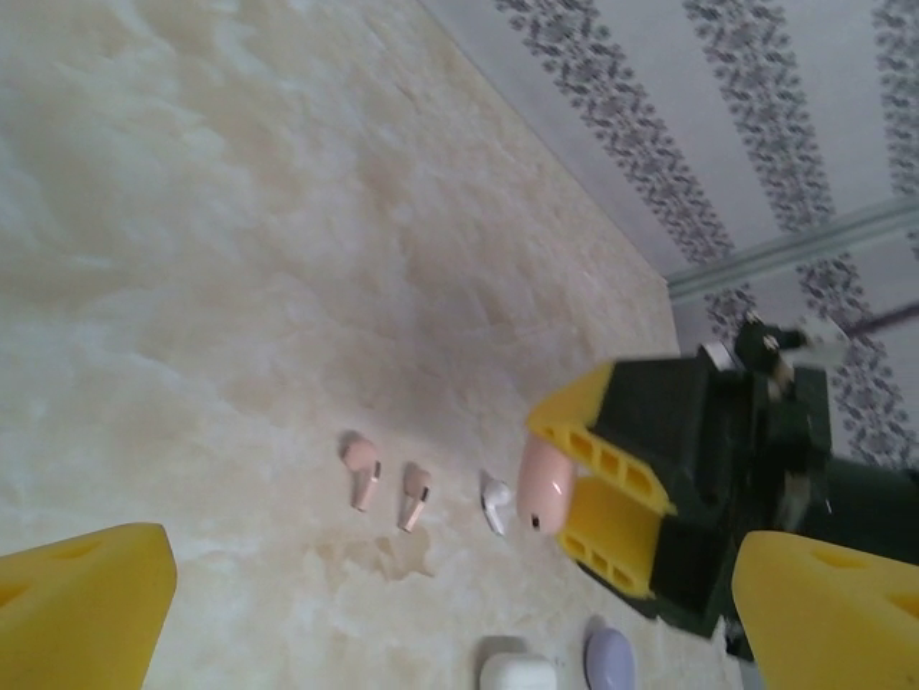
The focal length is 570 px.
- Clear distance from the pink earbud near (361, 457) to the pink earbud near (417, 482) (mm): 20
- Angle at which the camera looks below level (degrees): 33
